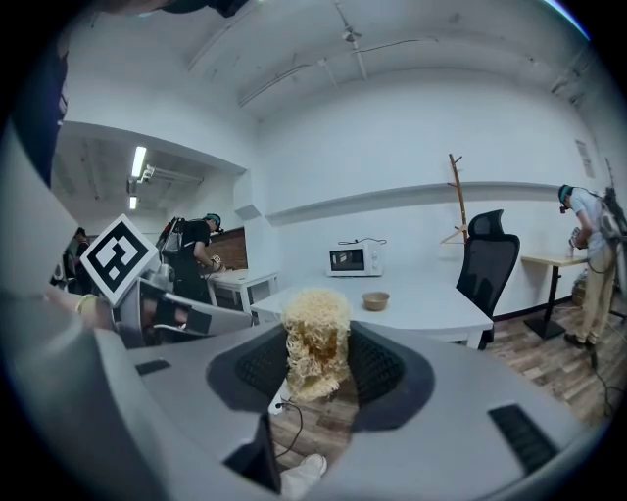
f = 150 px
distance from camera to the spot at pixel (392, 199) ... 53.5 inches
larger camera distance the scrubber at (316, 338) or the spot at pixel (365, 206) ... The spot at pixel (365, 206)
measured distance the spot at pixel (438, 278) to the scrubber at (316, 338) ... 39.8 inches
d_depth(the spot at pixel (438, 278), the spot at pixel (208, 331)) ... 25.2 inches
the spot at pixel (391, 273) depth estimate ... 41.7 inches
